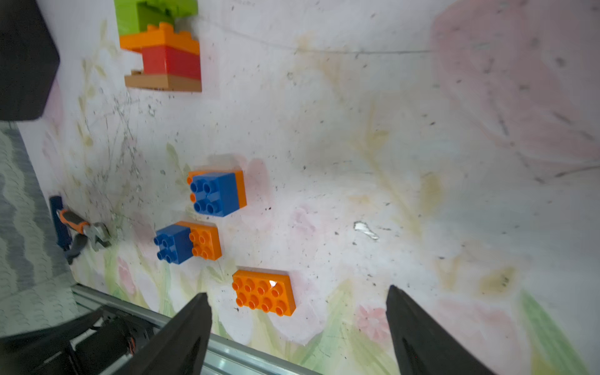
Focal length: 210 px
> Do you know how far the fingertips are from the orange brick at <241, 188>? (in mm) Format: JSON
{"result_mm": 117}
